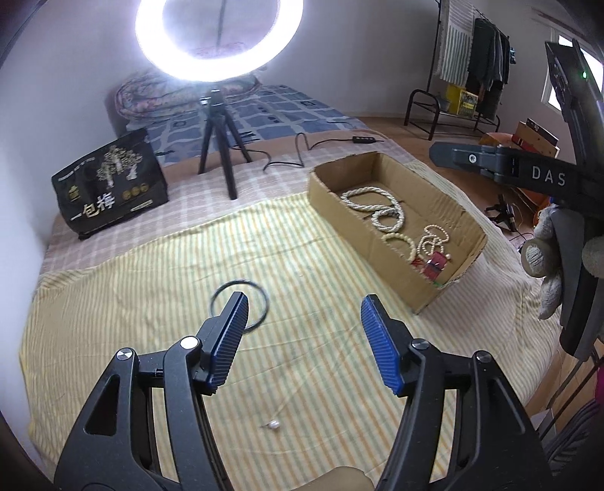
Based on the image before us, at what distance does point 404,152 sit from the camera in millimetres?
560

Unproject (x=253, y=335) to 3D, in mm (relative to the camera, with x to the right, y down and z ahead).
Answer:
(-54, 106, 235)

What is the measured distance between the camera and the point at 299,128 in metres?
0.70

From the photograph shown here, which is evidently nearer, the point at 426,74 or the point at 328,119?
the point at 328,119

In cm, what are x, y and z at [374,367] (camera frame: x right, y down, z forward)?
(7.6, 13.7, 21.2)

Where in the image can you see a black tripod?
(221, 151)

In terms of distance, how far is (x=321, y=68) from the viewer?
4.614ft

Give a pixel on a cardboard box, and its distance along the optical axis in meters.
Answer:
[464,221], 0.308 meters

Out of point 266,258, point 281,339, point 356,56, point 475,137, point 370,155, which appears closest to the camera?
point 281,339

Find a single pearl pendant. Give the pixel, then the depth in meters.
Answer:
(273, 425), 0.167 meters

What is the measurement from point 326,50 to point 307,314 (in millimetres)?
1818

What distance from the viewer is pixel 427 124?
183.8 cm

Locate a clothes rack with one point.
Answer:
[472, 57]

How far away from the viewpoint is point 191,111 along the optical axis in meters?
0.90

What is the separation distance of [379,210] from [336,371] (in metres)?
0.26

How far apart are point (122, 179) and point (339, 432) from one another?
0.50 m

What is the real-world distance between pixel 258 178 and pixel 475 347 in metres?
0.47

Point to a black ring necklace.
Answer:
(261, 295)

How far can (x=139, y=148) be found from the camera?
1.045ft

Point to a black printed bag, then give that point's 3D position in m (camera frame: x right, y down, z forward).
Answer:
(110, 181), at (-0.354, -0.104, 0.309)

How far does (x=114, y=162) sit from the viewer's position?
0.30 metres

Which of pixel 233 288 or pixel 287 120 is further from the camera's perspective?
pixel 287 120

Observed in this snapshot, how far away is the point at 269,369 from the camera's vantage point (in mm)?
210
